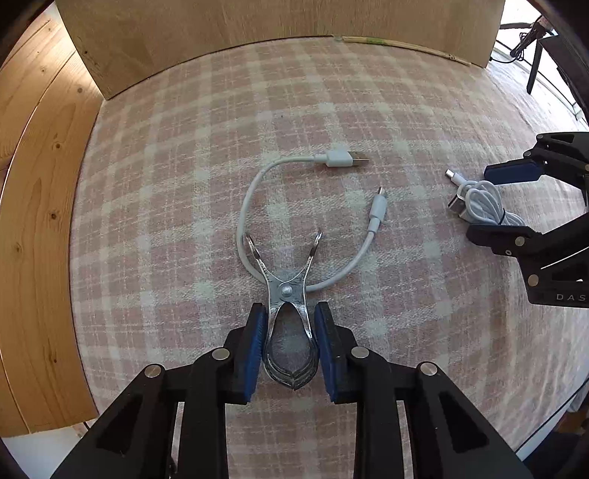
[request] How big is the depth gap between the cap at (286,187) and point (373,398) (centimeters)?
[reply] I can't find the cap in this picture.
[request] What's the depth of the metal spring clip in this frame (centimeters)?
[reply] From the lens, the metal spring clip is about 14.5 cm away.
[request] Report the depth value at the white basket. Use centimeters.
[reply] This image doesn't seem to have a white basket in it.
